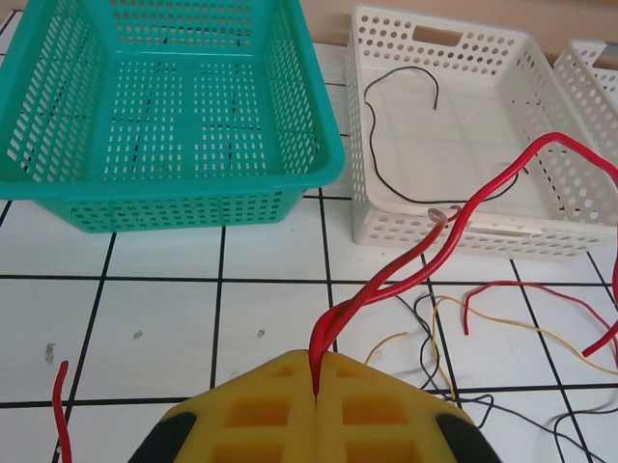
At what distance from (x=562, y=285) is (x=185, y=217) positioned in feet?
1.25

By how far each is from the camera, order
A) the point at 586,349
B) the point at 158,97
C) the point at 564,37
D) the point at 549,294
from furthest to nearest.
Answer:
the point at 564,37, the point at 158,97, the point at 549,294, the point at 586,349

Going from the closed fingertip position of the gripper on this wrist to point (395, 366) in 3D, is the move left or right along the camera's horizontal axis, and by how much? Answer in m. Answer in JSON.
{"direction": "right", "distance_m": 0.073}

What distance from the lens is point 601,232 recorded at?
331mm

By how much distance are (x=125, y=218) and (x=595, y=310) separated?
45.7 centimetres

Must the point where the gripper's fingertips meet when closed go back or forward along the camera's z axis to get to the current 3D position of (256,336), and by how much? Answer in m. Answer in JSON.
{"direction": "forward", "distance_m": 0.226}

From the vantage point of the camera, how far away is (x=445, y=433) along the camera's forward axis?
59mm

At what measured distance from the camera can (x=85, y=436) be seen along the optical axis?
0.864 ft

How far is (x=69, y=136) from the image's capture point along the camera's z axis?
361 millimetres

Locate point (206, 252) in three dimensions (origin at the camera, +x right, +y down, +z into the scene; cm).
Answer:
(-9.4, 1.7, 35.6)

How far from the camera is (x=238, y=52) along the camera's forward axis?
1.675 feet

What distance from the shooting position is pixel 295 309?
338mm

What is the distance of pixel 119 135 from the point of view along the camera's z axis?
414 mm

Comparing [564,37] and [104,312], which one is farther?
[564,37]

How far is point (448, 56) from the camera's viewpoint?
0.54 meters

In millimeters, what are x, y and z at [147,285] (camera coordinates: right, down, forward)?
(-139, 45, 330)

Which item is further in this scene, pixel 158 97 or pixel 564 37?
pixel 564 37

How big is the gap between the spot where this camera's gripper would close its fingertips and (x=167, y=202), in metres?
0.24

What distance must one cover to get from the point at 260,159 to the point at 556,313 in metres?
0.34

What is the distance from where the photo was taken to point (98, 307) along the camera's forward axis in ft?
1.03

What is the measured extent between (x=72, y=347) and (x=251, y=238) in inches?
6.74

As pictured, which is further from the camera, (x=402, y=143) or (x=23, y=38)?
(x=402, y=143)

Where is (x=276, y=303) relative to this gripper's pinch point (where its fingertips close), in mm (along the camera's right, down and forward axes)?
(-28, 27, 244)

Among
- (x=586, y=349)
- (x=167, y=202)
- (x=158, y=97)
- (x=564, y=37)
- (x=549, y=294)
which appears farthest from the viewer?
(x=564, y=37)

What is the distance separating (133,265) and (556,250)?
40.5cm

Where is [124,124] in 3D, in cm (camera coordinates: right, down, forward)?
(-20.4, -12.1, 42.3)

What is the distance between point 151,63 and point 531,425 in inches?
22.36
